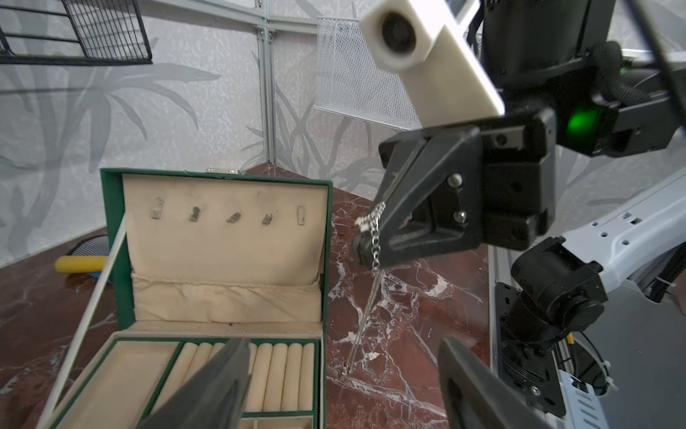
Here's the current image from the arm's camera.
For the fingertips to be even with the white strap at pixel (93,297), the arm must advance 109 millimetres.
The white strap at pixel (93,297) is positioned to the gripper's left.
